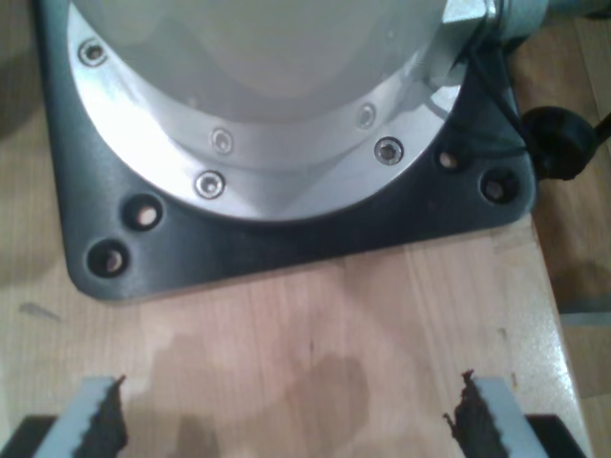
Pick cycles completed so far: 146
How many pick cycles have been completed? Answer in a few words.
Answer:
146 pick cycles
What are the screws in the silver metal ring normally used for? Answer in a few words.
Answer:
Fastening parts together
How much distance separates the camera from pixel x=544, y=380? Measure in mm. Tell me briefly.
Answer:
The depth of pixel x=544, y=380 is 181 millimetres.
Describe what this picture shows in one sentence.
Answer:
A round silver metal base is fixed to a dark plate with holes in it, resting on a light wooden surface, with the tips of a gripper at the bottom edge.
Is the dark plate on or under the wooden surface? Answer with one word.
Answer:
On
